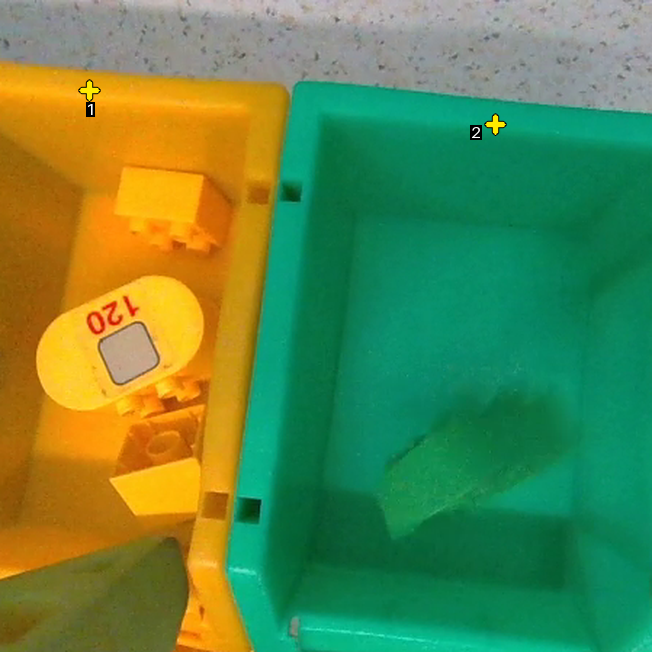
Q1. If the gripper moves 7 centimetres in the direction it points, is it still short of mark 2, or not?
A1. Yes.

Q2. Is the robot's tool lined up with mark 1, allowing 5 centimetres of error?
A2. No.

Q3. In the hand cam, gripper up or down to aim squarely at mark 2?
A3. Camera frame says up.

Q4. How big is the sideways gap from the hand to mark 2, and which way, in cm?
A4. Probably 2.3 centimetres right.

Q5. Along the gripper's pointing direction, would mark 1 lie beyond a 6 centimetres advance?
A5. Yes.

